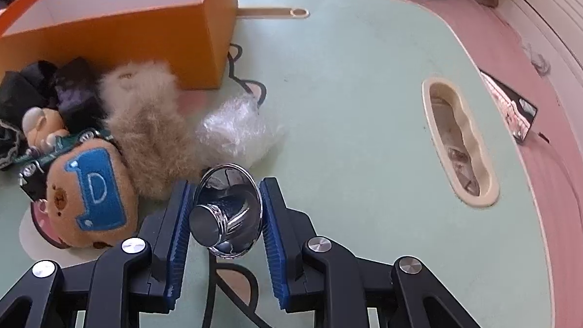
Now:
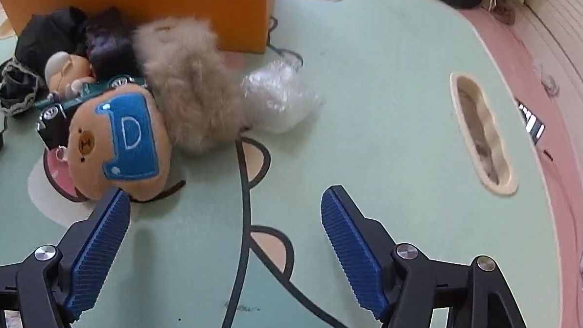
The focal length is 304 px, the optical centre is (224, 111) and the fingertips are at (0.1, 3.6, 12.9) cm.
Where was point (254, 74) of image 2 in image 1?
[208, 119]
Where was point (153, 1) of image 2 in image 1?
[116, 45]
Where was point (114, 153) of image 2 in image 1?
[84, 207]
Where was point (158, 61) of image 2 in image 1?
[116, 116]
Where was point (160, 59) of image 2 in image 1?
[117, 114]
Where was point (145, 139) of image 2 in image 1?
[111, 192]
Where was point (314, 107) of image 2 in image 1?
[276, 139]
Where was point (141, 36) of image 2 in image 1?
[105, 85]
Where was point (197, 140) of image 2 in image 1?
[158, 189]
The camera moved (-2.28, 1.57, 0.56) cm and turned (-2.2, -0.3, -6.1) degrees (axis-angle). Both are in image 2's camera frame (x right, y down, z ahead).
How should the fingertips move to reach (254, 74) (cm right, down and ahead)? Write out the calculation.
In image 1: (208, 119)
Lens distortion: small
With the camera's turn undone = (208, 119) rotated by (2.2, 0.3, 6.1) degrees = (209, 106)
Parallax in x = 209 - 254 = -45 px
Pixels from centre = 209 - 224 = -15 px
Depth = (focal length · move right - pixels from centre · move ahead) / parallax = (304 · (-2.28) - (-15) · 0.56) / (-45) = (-693.12 - (-8.4)) / (-45) = -684.72 / (-45) = 15.2 cm
Right of the camera = (x - centre x) · depth / focal length = (254 - 224) · 15.2 / 304 = 1.5 cm
Down from the camera = (y - centre y) · depth / focal length = (74 - 111) · 15.2 / 304 = -1.8 cm
Offset = (right, down, depth) - fingertips = (1.5, -1.8, 15.2) - (0.1, 3.6, 12.9) = (1.4, -5.4, 2.3) cm
Is that point where the fingertips would close? no
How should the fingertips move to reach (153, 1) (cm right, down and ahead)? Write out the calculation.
In image 1: (116, 45)
Lens distortion: too large to triangulate
Depth by eye ≈ 19.4 cm
Right of the camera ≈ -4.9 cm
Down from the camera ≈ -7.5 cm
Offset = (right, down, depth) - fingertips = (-4.9, -7.5, 19.4) - (0.1, 3.6, 12.9) = (-5.0, -11.1, 6.5) cm
Is that point where the fingertips would close? no
